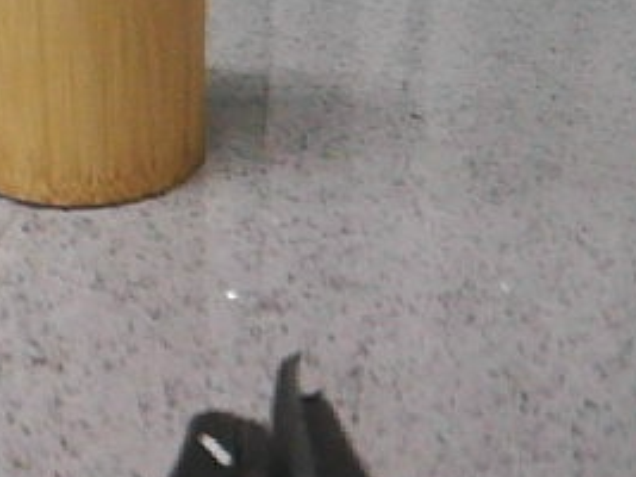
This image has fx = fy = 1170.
(1) Give me the direct distance from the spot at (215, 349) to the spot at (558, 141). In centimeters, please.
Solution: 17.1 cm
(2) need distance the spot at (422, 89) to the spot at (558, 208)
In centimeters, please.
Solution: 9.7 cm
(3) Tell me which of the spot at (441, 263) and the spot at (422, 89) is more distant from the lens.
Solution: The spot at (422, 89)
(4) need distance the spot at (139, 32) to the spot at (320, 287)
In centimeters, please.
Solution: 9.1 cm
(5) How far away from the viewer does the spot at (558, 141) sit in centimeters?
Solution: 41.7 cm
(6) Along the viewing direction, how far away is the spot at (215, 349) in centimeters?
Solution: 30.3 cm
(7) depth of the spot at (139, 32)
In centimeters, please.
Solution: 33.8 cm
(8) Estimate the distance between the camera and the spot at (558, 208). In centimeters, please.
Solution: 37.5 cm
